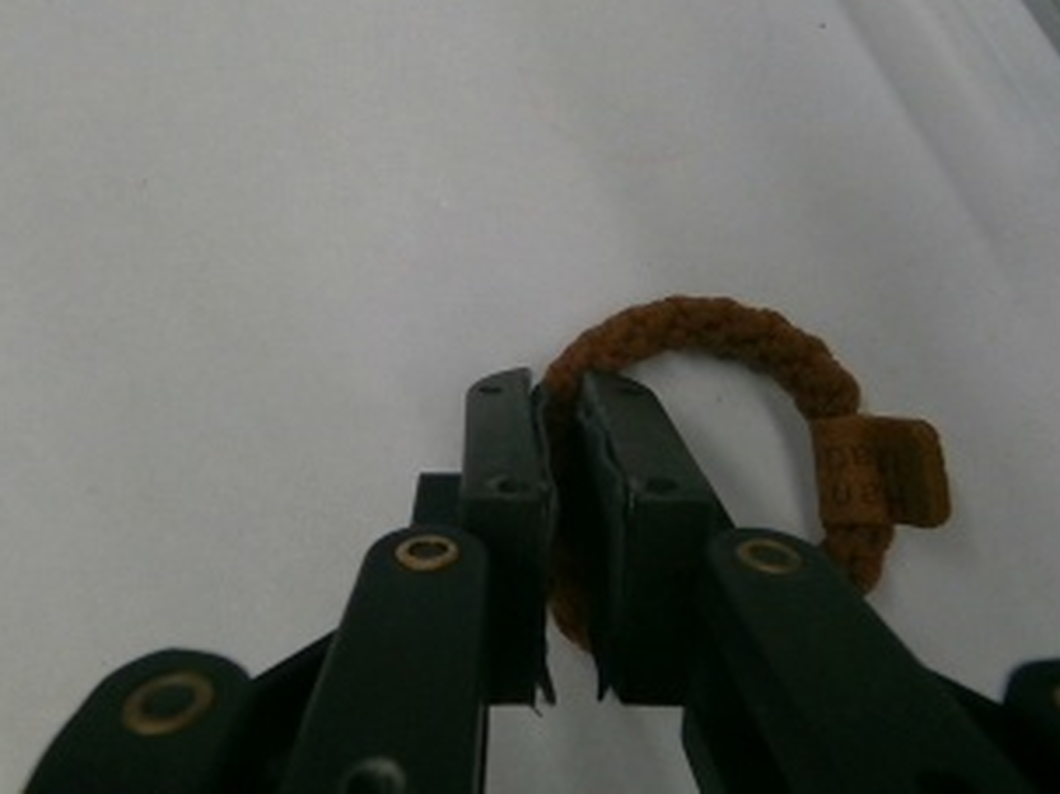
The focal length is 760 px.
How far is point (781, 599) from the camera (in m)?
0.060
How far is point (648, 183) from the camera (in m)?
0.119
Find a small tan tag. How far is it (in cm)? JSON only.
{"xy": [879, 456], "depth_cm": 10.0}
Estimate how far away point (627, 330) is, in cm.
10.6
